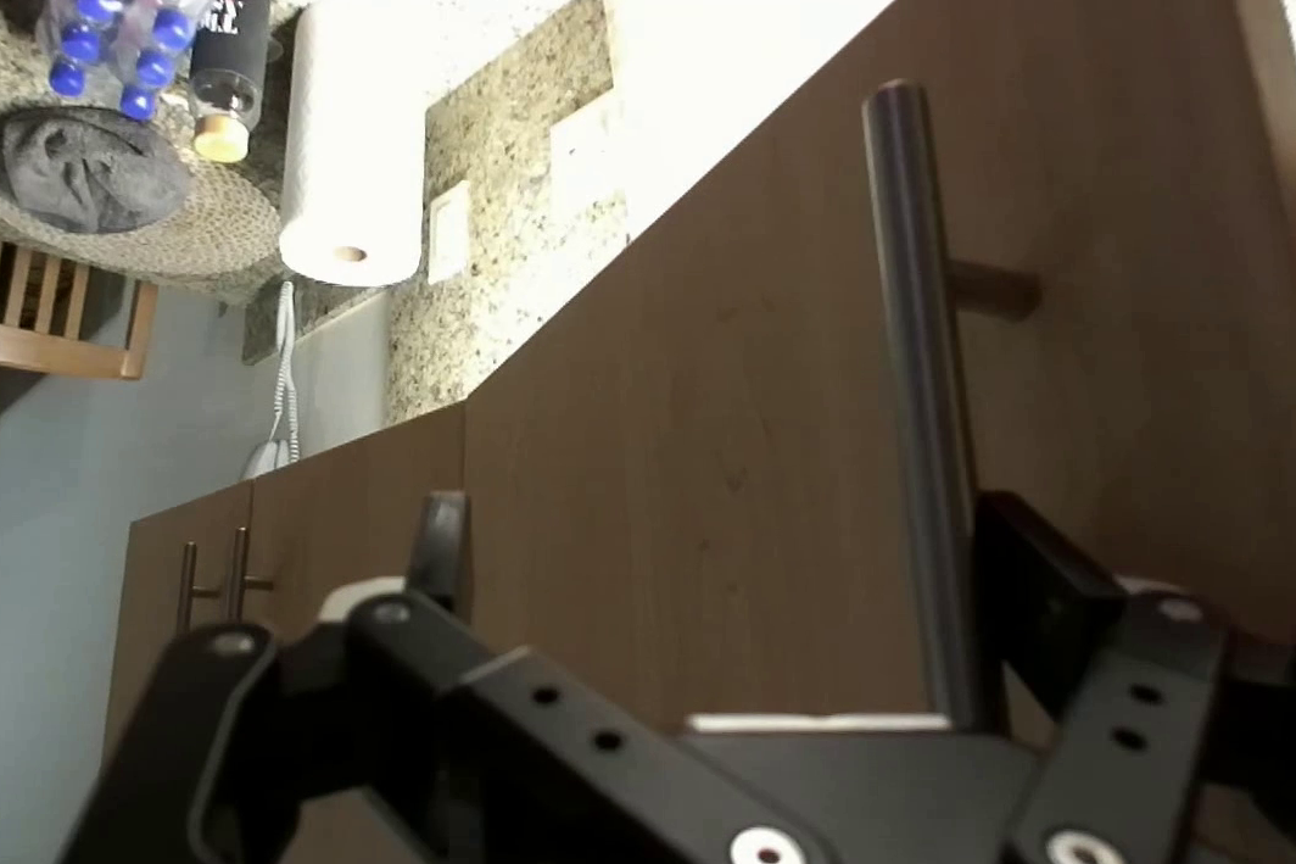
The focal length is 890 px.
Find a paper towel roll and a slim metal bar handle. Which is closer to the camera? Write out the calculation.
Paper towel roll: pixel (355, 113), depth ≈ 98.0 cm
Slim metal bar handle: pixel (922, 315), depth ≈ 14.9 cm
Depths: 14.9 < 98.0
Closer: slim metal bar handle
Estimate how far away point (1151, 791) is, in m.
0.078
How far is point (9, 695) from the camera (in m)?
2.302
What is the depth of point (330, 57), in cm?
99.7
